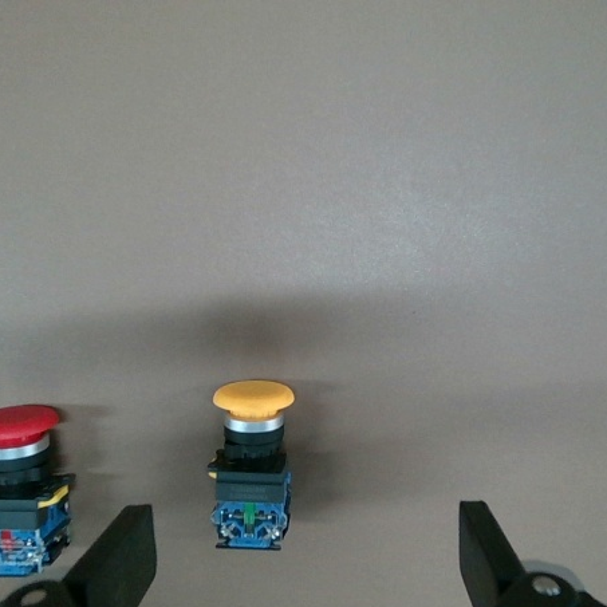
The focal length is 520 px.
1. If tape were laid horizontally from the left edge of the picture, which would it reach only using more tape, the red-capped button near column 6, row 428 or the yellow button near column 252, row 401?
the yellow button
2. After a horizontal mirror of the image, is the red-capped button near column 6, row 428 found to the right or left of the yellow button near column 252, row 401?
right
